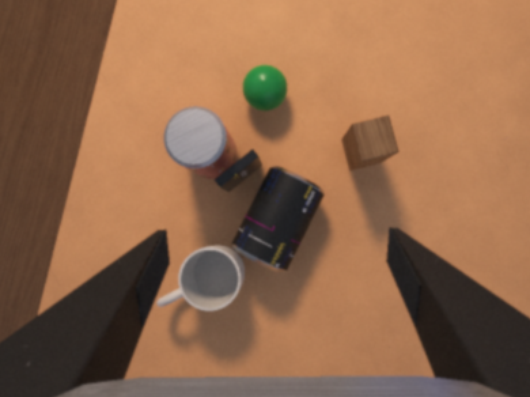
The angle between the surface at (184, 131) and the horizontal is 0°.
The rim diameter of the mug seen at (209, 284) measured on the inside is 65 millimetres.
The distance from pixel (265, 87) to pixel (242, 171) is 106 millimetres.
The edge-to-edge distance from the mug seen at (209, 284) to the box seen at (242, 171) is 67 millimetres.
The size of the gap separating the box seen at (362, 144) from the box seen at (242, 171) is 107 millimetres.
